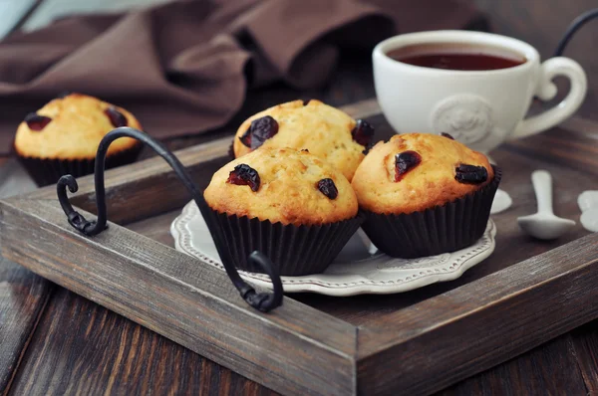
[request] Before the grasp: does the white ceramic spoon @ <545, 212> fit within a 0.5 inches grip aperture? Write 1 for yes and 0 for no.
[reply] 0
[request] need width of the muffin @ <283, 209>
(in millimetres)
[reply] Around 72 millimetres.
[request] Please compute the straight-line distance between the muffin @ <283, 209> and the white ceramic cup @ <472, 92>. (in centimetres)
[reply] Around 17 centimetres.
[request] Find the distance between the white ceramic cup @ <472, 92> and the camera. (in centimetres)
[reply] Around 68 centimetres.
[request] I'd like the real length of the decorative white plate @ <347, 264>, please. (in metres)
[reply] Around 0.14 metres.
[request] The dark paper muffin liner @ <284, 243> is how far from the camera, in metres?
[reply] Around 0.57 metres.
